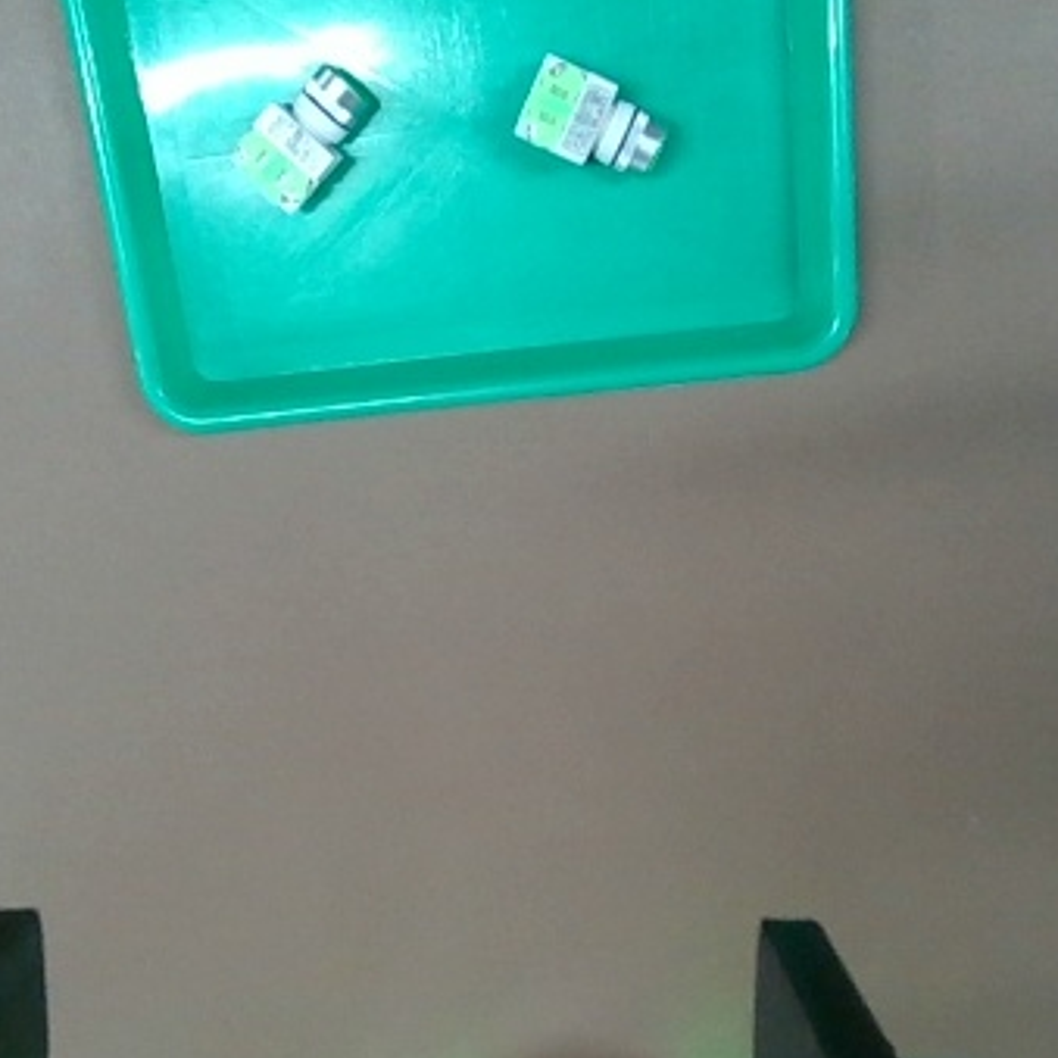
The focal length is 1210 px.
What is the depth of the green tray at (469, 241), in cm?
53.6
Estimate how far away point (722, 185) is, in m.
0.558
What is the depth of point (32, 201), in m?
0.577
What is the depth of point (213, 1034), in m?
0.729
